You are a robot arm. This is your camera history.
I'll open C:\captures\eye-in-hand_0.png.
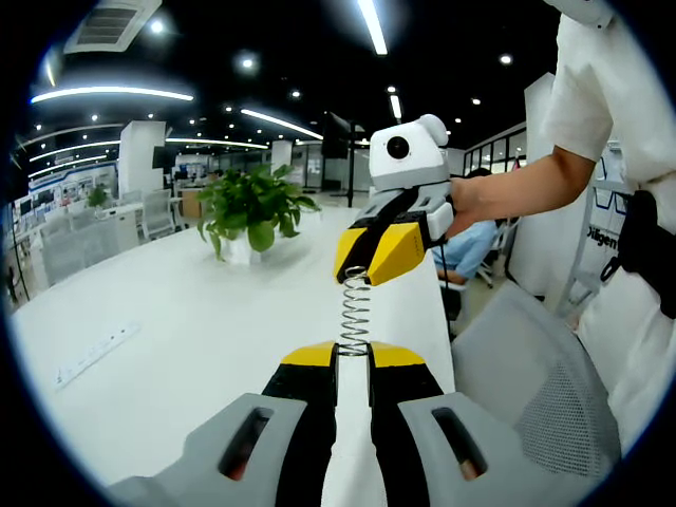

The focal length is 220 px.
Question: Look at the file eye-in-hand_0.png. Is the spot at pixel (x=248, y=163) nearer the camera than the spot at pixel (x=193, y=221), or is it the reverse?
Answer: The spot at pixel (x=193, y=221)

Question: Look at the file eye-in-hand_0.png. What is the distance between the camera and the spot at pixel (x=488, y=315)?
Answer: 30.6 centimetres

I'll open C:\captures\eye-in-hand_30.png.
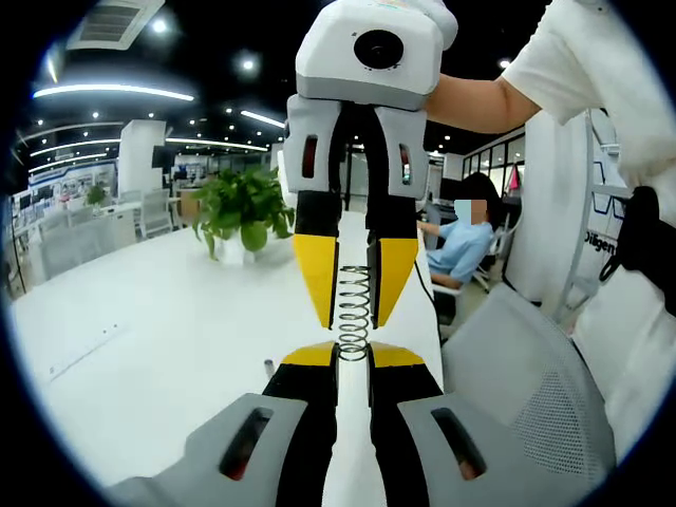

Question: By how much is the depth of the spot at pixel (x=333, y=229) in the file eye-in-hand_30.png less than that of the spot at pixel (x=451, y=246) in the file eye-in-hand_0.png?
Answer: 94.5 centimetres

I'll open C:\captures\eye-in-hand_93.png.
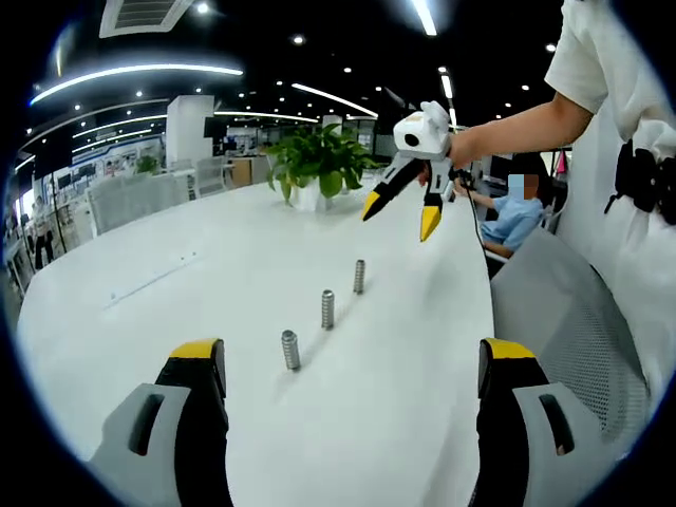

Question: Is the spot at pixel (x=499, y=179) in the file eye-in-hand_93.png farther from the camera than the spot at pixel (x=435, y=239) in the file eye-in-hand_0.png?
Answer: Yes

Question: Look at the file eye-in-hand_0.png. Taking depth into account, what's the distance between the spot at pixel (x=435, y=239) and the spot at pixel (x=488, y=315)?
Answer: 25.2 centimetres

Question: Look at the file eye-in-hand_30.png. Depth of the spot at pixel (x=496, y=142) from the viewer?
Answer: 389.7 centimetres

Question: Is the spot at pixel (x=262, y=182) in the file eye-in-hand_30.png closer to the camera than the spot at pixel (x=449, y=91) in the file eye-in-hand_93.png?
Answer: Yes

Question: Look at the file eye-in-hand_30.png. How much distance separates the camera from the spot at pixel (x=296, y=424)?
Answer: 4.8 centimetres

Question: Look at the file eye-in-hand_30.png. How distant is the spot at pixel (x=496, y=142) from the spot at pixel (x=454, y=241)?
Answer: 474.6 centimetres

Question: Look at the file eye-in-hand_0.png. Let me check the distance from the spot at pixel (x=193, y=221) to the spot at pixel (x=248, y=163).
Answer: 267.9 centimetres

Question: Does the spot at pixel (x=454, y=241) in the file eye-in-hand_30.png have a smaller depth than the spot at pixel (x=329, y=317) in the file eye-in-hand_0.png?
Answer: No

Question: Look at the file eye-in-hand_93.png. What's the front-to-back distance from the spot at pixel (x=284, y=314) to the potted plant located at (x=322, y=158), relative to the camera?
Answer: 34.3 centimetres

